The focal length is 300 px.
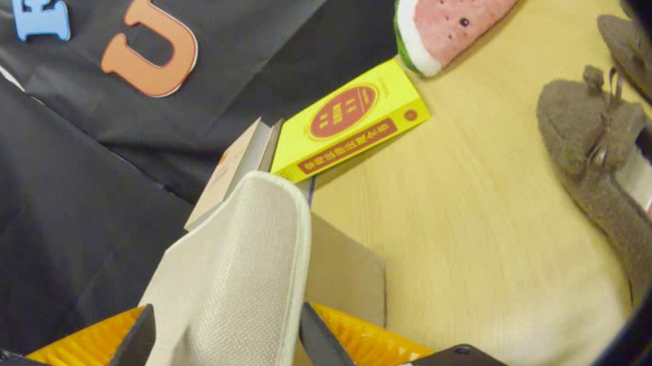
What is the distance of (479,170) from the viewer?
0.975ft

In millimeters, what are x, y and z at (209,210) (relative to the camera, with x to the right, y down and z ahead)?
(-209, 60, 511)

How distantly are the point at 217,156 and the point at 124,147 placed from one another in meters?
0.35

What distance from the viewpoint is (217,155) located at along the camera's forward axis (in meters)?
0.91

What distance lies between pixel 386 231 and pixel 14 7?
4.765ft

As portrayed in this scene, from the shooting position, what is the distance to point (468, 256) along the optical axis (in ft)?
0.81

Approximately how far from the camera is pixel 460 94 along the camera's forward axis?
0.39 meters

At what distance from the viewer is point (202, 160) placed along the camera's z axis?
0.94m

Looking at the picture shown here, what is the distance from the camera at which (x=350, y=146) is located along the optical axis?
44.1 centimetres

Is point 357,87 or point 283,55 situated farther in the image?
point 283,55

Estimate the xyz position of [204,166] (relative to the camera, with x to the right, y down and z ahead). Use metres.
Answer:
(-0.407, -0.065, 0.950)

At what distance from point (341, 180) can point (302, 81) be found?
41.2 cm

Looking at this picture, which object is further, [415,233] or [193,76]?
[193,76]

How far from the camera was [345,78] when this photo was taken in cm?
74.9

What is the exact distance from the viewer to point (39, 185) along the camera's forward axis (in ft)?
2.03

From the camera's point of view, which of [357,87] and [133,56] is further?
[133,56]

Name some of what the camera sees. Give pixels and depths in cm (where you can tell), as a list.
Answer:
- yellow carton (351, 119): 44.6 cm
- cream woven slipper (226, 299): 12.5 cm
- wooden table (467, 226): 26.8 cm
- brown cardboard storage box (345, 267)
- watermelon-slice plush (453, 6): 34.7 cm
